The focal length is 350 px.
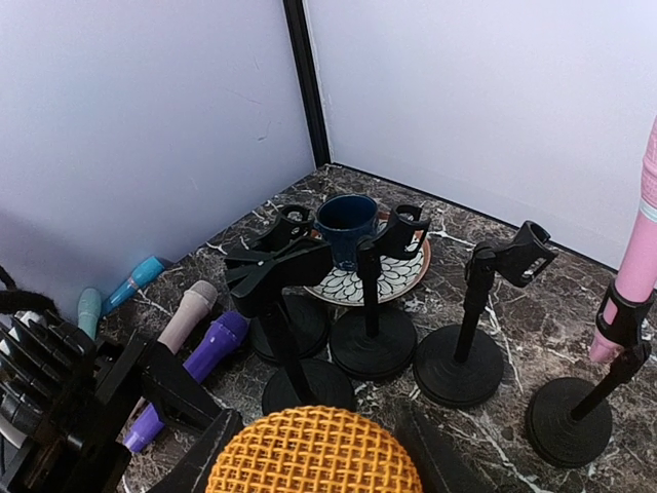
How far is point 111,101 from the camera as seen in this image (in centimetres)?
47.7

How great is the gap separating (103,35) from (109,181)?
0.250m

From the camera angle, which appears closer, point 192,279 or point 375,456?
point 375,456

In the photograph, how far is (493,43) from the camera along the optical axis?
1.388 ft

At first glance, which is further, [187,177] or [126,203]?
[187,177]

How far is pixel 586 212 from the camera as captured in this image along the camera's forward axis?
17.82 inches

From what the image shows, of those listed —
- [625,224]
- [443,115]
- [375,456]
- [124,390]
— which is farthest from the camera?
[443,115]

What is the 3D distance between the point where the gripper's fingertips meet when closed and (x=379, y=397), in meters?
0.316

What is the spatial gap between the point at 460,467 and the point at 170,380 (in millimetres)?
139

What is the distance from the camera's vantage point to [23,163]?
15.86 inches

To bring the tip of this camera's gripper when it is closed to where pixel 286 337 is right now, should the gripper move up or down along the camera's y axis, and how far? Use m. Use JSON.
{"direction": "down", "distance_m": 0.025}

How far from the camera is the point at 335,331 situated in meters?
0.441

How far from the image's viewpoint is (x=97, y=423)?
0.401 ft

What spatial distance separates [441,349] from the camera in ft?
1.274

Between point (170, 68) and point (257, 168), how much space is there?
0.971 ft

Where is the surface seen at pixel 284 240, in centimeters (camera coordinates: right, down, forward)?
(-3.5, -0.6, 36.2)

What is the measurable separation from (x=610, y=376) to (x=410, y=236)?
230mm

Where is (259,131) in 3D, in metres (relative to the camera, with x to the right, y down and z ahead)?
(-0.129, -0.247, 0.721)

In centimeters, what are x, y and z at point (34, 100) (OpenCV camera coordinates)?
(-43.4, -22.4, 38.0)

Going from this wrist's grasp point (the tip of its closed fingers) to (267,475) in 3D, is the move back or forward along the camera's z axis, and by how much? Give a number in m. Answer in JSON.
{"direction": "back", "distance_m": 0.033}

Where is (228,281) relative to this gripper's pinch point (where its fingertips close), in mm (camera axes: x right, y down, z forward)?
(-64, -28, 146)

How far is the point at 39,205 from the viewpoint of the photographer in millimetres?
446

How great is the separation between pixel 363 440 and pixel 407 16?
0.622 meters

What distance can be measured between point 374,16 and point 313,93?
25.1cm

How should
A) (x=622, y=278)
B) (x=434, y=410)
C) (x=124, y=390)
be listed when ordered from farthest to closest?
(x=434, y=410) → (x=622, y=278) → (x=124, y=390)

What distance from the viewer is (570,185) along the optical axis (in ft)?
1.494
